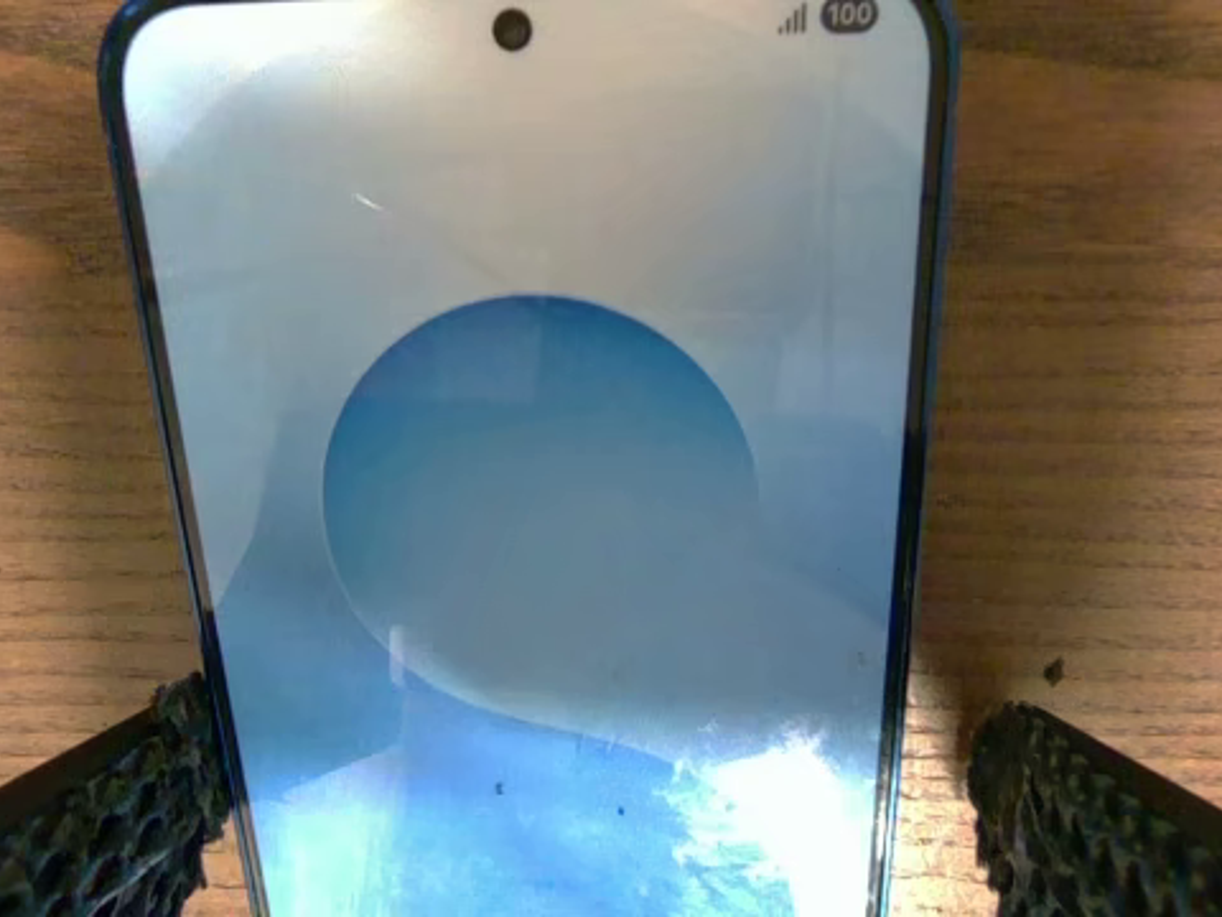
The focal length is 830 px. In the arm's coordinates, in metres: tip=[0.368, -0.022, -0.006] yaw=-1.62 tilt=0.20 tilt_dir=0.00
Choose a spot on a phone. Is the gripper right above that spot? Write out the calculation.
Phone: pixel (535, 230)
Spot straight below the gripper: (594, 751)
Gap right in the picture ≈ -0.006 m
Gap up in the picture ≈ 0.058 m
Picture right, in the arm's axes = (cos(yaw), sin(yaw)) = (cos(-1.62), sin(-1.62)) = (-0.049, -0.999)
Picture up, in the arm's axes = (-sin(yaw), cos(yaw)) = (0.999, -0.049)
Move = gap right · picture right + gap up · picture up = -0.006 · (-0.049, -0.999) + 0.058 · (0.999, -0.049) = (0.058, 0.003) m
Goal = tip + move = (0.368, -0.022) + (0.058, 0.003) = (0.426, -0.019) m
Length of the move = √(0.058² + 0.003²) = 0.058 m
Lined up (within 0.02 m)? 0.058 ≥ 0.02, so no
